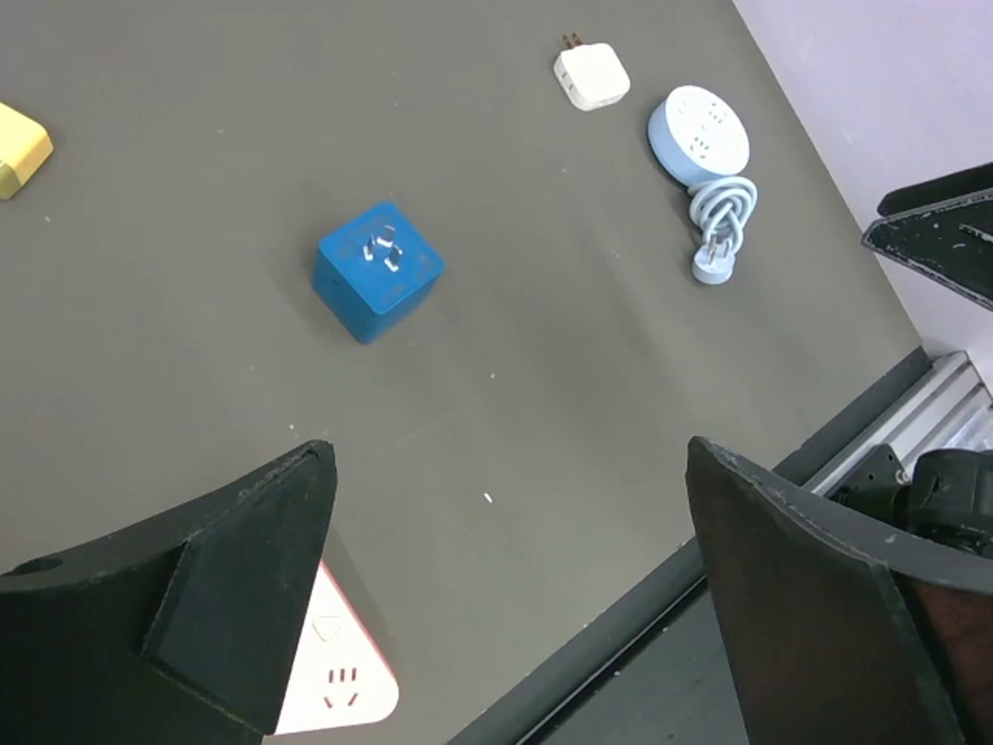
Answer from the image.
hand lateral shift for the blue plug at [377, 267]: left by 82 mm
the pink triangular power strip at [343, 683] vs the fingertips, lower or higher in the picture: lower
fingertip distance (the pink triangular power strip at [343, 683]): 259 mm
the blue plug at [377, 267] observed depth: 377 mm
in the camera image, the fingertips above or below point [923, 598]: above
